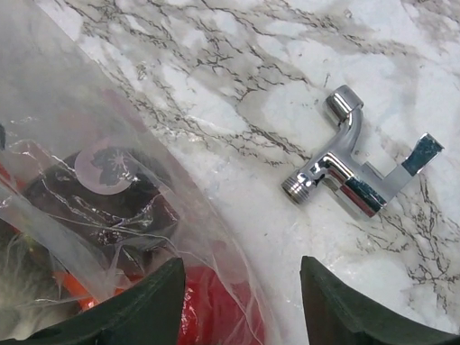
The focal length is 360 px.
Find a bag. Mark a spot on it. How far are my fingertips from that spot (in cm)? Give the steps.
Where the fingertips would meet: pixel (241, 265), depth ≈ 14.9 cm
Bag: pixel (53, 132), depth ≈ 25.4 cm
Forward = object depth - fingertip depth = 25.4 - 14.9 = 10.5 cm
Right of the fingertips ≈ -14.0 cm
Down from the fingertips ≈ -8.1 cm
Distance = √(forward² + right² + down²) = √(10.5² + (-14.0)² + (-8.1)²) = 19.3 cm
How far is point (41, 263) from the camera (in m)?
0.221
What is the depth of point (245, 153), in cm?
25.3
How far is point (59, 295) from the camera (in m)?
0.221
